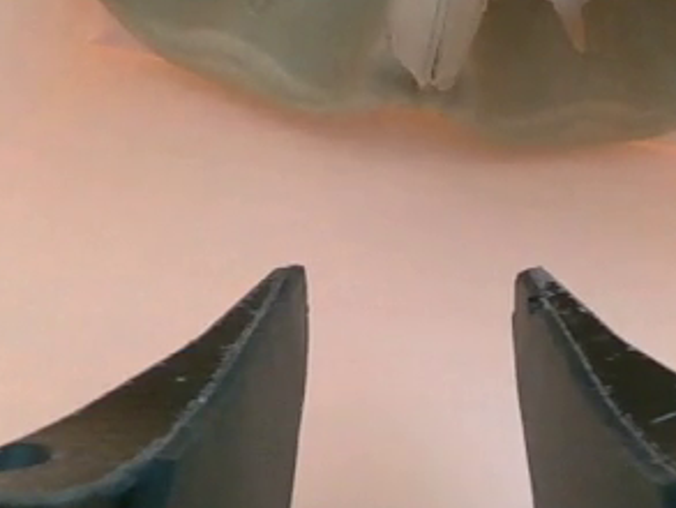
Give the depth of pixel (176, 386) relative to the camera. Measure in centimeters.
9.4cm

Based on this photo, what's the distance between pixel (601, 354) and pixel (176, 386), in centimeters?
4.6cm

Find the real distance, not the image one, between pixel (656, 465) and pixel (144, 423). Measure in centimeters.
4.4cm

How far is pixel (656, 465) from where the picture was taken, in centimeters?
6.7cm

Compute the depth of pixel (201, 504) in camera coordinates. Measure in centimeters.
7.7cm

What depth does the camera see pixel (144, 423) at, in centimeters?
8.4cm

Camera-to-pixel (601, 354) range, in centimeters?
9.9cm

